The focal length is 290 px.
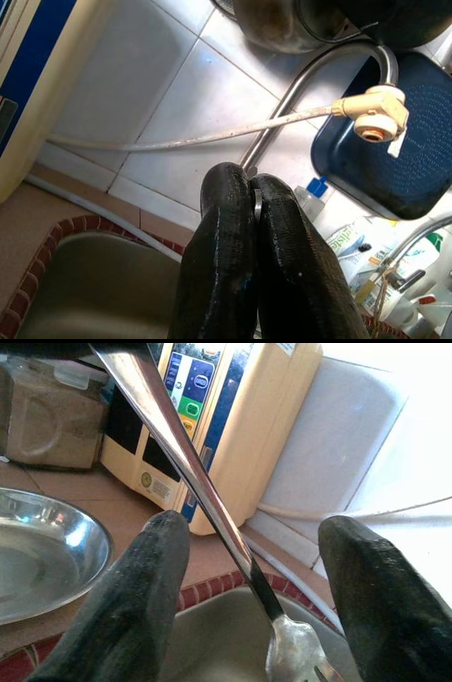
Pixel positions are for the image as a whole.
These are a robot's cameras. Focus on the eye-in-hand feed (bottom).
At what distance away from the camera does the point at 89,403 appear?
0.367 m

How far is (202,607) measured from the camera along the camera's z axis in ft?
0.904

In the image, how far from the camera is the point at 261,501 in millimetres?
453

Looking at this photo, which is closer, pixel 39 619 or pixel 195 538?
pixel 39 619

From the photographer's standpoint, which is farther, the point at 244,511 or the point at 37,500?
the point at 244,511

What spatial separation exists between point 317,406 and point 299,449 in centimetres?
6.6

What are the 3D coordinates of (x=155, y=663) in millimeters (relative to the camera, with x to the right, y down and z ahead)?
(-15, 35, 62)

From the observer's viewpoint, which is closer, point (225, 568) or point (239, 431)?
point (239, 431)

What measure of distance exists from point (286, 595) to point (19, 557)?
0.272 m

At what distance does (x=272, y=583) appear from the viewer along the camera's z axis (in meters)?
0.341

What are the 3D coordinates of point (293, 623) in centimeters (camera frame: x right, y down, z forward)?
(2.6, 4.3, 10.2)

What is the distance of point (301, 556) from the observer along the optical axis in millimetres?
415

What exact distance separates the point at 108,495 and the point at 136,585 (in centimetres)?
35.3

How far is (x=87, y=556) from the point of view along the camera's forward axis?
231 mm

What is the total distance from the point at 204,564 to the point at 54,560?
14.9 centimetres

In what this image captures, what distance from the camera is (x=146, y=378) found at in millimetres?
71

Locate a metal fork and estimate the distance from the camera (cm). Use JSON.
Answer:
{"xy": [212, 502], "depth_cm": 8.7}

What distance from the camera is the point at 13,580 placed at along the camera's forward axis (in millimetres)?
207
